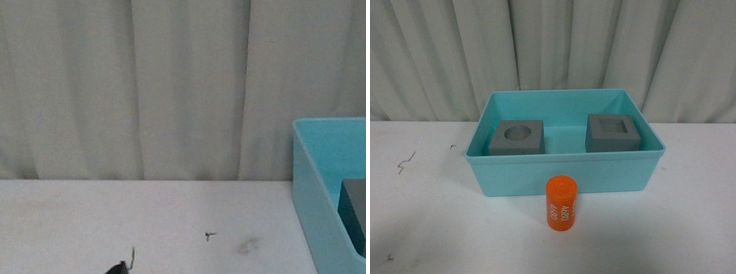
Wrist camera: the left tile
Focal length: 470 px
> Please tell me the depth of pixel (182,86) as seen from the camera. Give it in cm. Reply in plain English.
Along the camera's viewing axis, pixel (182,86) is 53.4 centimetres out.
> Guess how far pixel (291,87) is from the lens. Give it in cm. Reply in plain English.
Seen from the camera, pixel (291,87) lies at a depth of 52.0 centimetres.
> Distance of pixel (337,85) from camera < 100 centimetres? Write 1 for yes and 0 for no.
1
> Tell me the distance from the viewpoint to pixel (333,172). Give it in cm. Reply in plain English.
The distance from the camera to pixel (333,172) is 55.1 centimetres.
